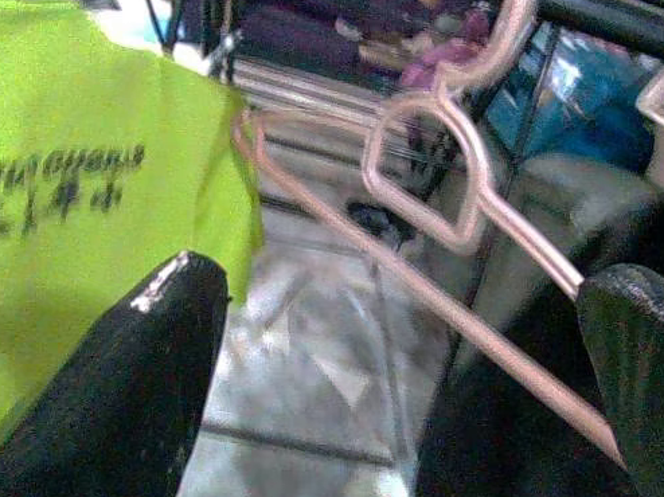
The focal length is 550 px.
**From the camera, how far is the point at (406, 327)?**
1289 mm

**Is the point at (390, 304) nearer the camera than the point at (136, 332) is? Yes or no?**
no

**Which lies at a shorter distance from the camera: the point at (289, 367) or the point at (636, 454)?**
the point at (636, 454)

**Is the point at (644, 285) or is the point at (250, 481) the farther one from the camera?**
the point at (250, 481)

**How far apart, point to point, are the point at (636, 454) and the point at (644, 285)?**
26 mm

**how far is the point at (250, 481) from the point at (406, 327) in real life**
534 mm

